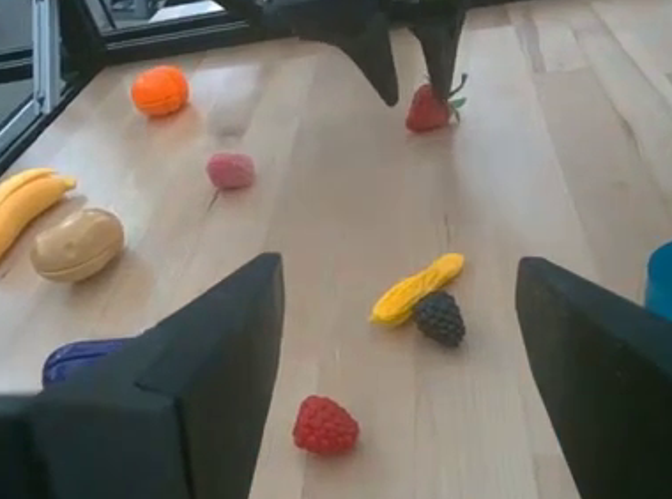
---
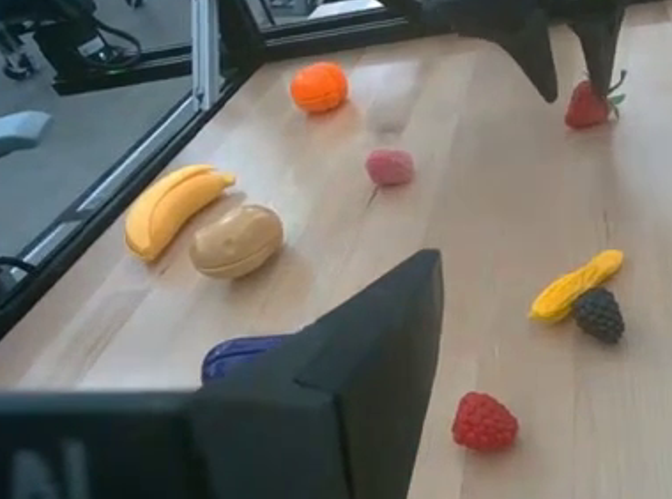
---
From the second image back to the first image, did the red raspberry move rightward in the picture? no
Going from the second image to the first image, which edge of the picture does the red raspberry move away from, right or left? right
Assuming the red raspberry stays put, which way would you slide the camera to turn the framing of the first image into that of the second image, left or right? left
